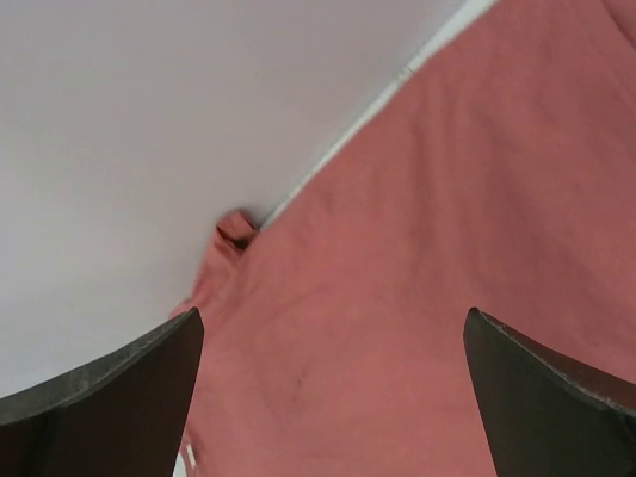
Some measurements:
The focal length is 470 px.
Operator: Looking at this photo, what's the depth of the spot at (54, 236)?
Robot: 41.0cm
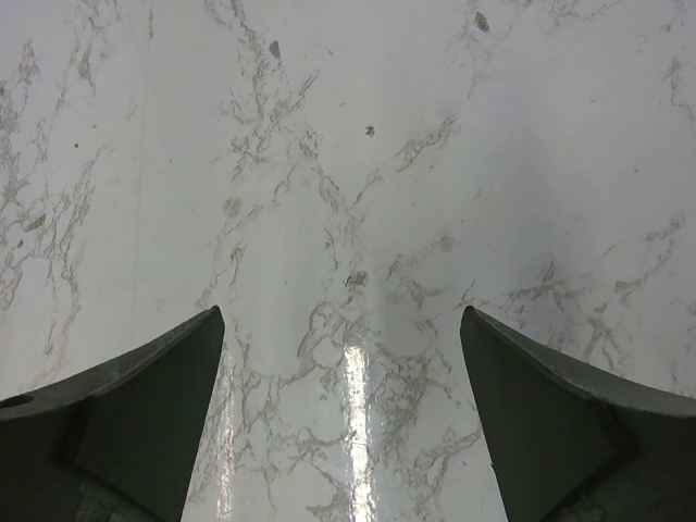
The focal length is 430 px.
Operator: Looking at this photo, what's the depth of the spot at (385, 195)?
Robot: 22.6cm
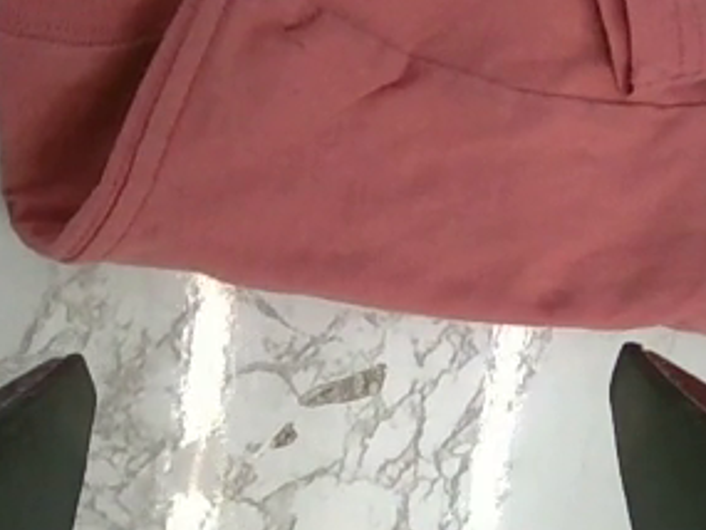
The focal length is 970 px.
Operator: Looking at this photo, what's the depth of the spot at (38, 90)?
Robot: 21.1cm
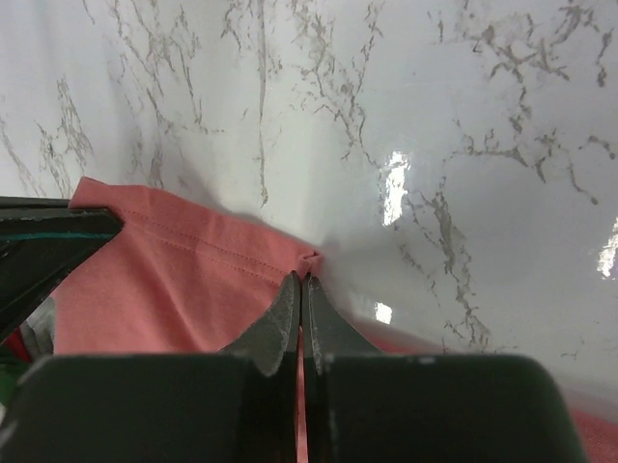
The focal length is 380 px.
Operator: Looking at this photo, what's the depth of the spot at (38, 121)?
Robot: 25.0cm
